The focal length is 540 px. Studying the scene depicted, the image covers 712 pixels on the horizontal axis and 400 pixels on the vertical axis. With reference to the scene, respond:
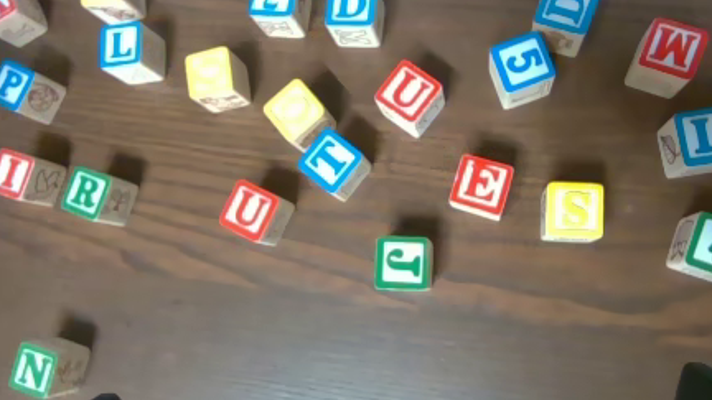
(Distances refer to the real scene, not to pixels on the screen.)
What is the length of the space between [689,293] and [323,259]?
0.715ft

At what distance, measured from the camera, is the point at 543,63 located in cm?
30.2

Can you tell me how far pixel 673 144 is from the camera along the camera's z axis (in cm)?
28.7

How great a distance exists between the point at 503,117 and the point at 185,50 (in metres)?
0.23

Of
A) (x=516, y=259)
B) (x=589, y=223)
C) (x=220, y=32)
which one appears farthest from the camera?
(x=220, y=32)

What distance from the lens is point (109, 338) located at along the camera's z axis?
36.9 centimetres

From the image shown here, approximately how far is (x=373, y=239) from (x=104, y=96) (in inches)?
8.93

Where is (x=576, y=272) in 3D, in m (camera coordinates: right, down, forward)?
(0.131, 0.043, 0.307)

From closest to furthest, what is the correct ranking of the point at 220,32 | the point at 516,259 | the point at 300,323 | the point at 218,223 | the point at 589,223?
1. the point at 589,223
2. the point at 516,259
3. the point at 300,323
4. the point at 218,223
5. the point at 220,32

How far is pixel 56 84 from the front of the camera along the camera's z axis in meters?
0.40

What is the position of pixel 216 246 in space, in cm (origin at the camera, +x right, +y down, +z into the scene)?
(-9.2, 3.1, 36.2)

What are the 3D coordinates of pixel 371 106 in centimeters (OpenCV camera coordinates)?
(1.1, -6.1, 35.4)

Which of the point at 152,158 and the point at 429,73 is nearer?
the point at 429,73

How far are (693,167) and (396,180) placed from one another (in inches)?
6.60

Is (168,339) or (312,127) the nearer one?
(312,127)

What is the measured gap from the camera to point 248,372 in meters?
0.34

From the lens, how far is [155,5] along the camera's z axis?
40.5cm

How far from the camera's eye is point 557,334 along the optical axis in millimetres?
304

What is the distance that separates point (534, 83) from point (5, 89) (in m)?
0.35

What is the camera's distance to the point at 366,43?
35.4 centimetres

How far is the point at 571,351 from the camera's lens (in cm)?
30.1

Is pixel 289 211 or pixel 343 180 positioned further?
pixel 289 211

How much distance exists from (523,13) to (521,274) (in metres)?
0.17
